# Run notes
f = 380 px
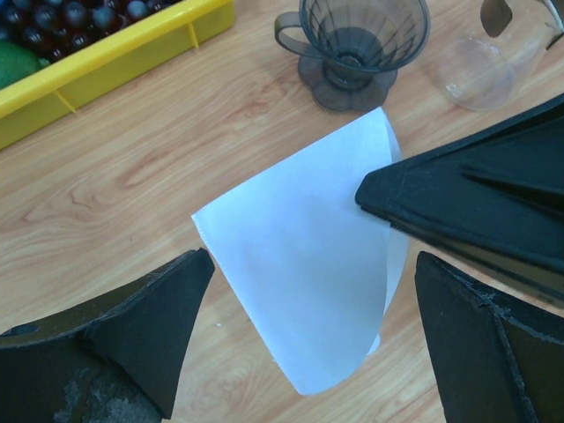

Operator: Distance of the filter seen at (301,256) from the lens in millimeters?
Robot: 153mm
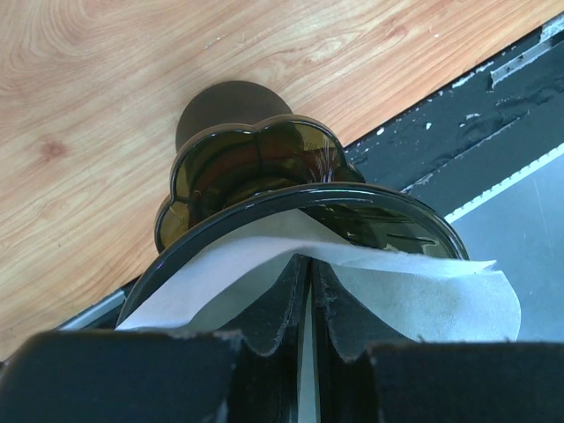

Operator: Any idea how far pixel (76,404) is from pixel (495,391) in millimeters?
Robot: 33mm
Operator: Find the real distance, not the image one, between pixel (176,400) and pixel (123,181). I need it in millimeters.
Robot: 285mm
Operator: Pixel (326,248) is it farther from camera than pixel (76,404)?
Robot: yes
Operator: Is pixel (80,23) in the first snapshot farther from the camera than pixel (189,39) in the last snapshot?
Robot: yes
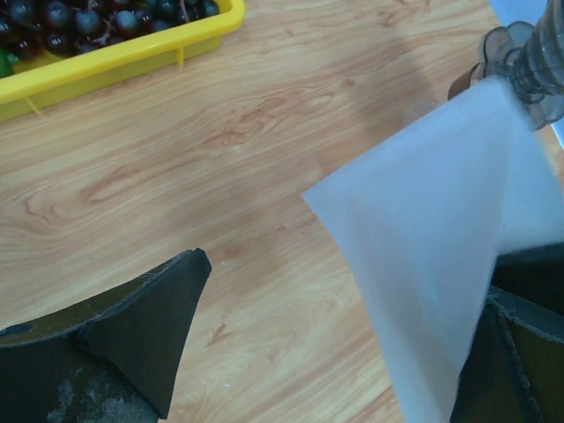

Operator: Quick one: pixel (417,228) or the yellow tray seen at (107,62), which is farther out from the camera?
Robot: the yellow tray seen at (107,62)
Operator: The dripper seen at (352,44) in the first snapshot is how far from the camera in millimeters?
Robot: 352mm
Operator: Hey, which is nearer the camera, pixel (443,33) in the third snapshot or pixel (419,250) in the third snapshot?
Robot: pixel (419,250) in the third snapshot
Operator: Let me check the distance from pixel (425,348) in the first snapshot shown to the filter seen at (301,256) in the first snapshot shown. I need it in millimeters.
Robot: 221mm
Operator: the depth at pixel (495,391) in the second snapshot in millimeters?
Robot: 29mm
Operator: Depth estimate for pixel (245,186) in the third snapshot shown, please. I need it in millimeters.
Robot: 369mm
